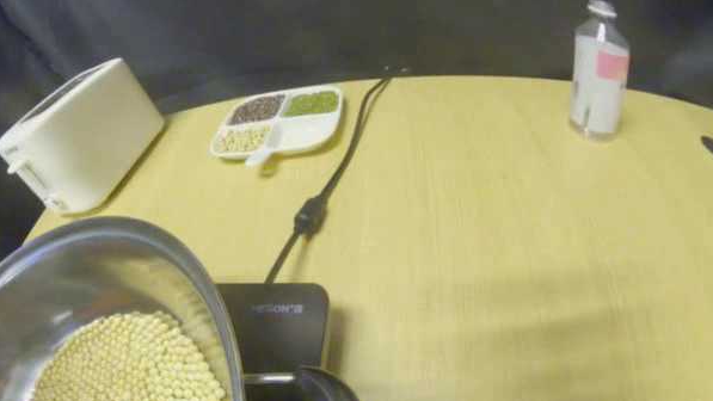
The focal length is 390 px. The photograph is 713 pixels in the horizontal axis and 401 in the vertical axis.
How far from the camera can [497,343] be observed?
0.780 feet

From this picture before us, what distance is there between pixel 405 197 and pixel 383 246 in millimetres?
67

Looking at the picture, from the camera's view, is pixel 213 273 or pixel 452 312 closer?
pixel 452 312

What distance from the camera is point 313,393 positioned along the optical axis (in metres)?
0.11

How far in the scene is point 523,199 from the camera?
0.34 metres

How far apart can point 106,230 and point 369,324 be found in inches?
7.62

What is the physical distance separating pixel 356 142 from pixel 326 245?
6.65 inches

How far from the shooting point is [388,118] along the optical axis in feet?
1.58

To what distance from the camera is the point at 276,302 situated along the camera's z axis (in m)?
0.23

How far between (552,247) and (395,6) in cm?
45.3

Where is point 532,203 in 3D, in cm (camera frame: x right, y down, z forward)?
(16.4, -0.5, 33.5)

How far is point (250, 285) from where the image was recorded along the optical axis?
23.7 centimetres

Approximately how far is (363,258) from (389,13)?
450mm

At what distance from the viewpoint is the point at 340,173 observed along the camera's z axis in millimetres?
402

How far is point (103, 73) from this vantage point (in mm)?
438

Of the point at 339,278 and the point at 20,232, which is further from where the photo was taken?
the point at 20,232

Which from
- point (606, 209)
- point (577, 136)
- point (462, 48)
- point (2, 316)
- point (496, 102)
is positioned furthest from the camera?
point (462, 48)

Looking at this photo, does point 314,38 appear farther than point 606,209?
Yes

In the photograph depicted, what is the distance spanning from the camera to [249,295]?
0.23 m

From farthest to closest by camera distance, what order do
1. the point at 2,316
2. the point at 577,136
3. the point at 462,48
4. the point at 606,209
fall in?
the point at 462,48
the point at 577,136
the point at 606,209
the point at 2,316

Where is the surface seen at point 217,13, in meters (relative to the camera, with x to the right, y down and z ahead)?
(-0.206, -0.374, 0.555)

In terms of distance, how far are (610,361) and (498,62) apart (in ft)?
1.69

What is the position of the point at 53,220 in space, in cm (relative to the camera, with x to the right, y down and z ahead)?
(-44.1, 0.7, 44.2)
